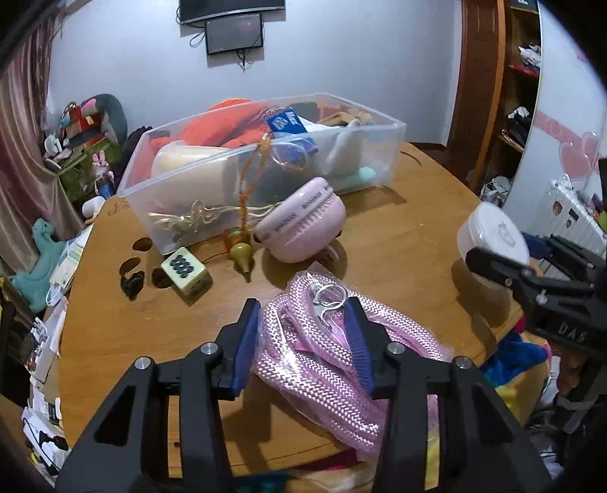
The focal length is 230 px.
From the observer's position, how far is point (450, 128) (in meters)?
1.901

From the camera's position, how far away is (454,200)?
24.8 centimetres

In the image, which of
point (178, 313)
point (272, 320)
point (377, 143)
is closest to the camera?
point (272, 320)

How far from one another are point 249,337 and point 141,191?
12.3cm

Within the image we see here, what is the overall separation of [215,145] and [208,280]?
19.8 centimetres

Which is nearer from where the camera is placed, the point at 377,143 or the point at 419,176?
the point at 377,143

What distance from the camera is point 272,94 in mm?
1503

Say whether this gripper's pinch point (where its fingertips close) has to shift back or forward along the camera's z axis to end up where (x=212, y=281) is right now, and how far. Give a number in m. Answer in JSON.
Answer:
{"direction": "forward", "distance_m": 0.034}

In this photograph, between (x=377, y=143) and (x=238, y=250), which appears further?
(x=377, y=143)

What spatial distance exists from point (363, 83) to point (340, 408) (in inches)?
83.02

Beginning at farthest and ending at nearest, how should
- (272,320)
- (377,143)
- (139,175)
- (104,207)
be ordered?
(104,207) → (377,143) → (139,175) → (272,320)

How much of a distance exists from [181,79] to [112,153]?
2.426ft

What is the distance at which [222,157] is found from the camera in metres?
0.145

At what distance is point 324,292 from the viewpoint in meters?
0.131

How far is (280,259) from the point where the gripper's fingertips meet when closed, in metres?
0.037

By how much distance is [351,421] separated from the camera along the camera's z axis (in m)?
0.081

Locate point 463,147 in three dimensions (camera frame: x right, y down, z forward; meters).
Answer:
(1.607, -0.982, 1.798)

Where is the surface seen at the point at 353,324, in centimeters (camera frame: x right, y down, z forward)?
(2.2, 3.5, 9.7)

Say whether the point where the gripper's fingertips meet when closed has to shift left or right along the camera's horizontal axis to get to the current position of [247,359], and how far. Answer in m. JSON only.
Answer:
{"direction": "left", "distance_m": 0.022}

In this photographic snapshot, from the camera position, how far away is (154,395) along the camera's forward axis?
0.171ft

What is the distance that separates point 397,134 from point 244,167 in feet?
0.494

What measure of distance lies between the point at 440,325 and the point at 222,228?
19.0cm

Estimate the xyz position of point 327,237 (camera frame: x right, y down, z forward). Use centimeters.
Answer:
(1.5, -0.5, 14.4)

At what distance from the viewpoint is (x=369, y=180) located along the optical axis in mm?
237

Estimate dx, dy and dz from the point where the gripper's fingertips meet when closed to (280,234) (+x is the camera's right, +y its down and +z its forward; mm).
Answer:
(-14, -41, 8)

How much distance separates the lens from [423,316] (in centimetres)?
14.3
